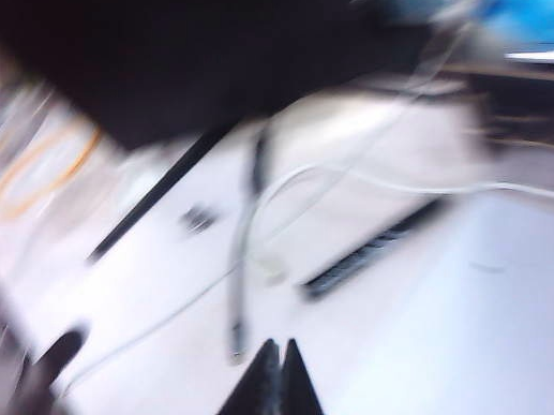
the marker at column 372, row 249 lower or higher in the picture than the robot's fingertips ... higher
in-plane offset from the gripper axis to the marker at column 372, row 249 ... right: 2 inches, then down: 8 inches
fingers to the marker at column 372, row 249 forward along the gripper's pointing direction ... 9 inches
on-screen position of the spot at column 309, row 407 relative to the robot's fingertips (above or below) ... below
